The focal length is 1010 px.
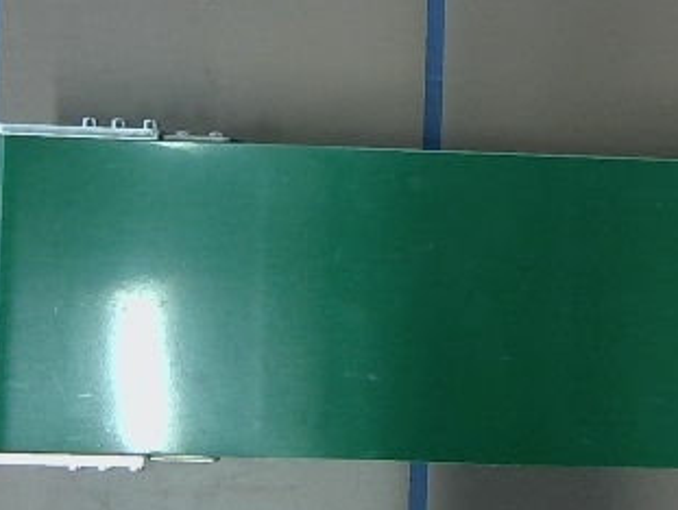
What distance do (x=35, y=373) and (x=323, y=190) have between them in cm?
16.3

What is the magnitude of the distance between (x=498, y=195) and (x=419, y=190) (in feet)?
0.13

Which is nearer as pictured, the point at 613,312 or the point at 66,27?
the point at 613,312

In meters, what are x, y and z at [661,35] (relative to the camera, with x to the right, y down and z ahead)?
(0.180, -0.122, 0.545)

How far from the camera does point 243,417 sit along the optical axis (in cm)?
49.6

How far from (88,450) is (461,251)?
20.3 centimetres

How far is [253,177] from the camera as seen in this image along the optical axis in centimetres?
49.1

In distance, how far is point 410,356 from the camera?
49.1 cm

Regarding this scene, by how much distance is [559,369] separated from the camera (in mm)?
487

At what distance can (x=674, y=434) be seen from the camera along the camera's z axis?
48.5cm

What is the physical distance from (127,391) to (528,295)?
0.20 metres

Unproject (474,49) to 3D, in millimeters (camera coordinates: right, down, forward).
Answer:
(75, -114, 550)

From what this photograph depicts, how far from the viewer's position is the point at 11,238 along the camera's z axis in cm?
49.7

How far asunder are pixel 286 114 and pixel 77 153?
0.12m

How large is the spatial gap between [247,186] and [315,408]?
0.11m

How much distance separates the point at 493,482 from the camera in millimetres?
560

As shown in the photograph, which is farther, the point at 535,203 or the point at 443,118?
the point at 443,118

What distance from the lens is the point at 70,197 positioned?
0.49 m

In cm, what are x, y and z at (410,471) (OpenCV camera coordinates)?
(4.0, 12.0, 56.2)

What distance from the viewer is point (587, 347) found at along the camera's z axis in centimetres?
48.6

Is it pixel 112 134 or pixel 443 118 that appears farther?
pixel 443 118
